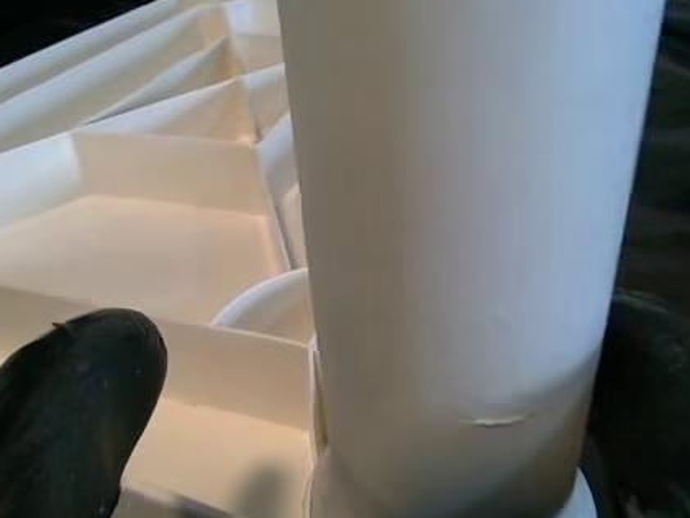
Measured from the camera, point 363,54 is 6.1 centimeters away.
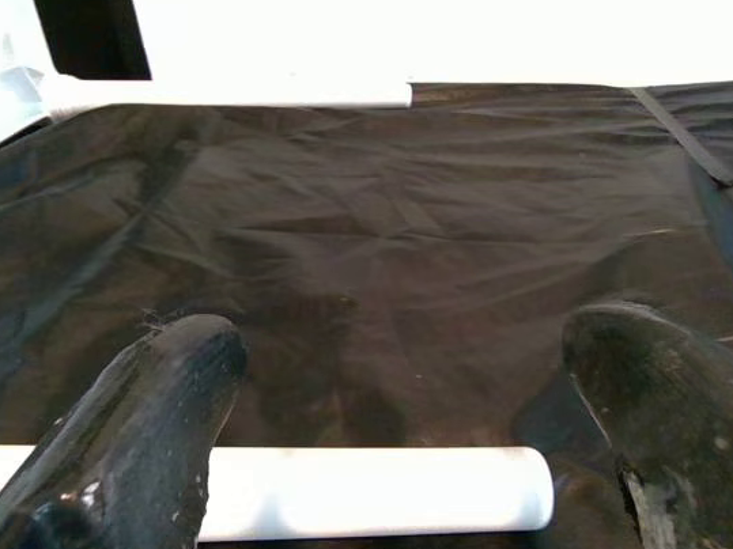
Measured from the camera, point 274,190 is 37.1 centimeters away.
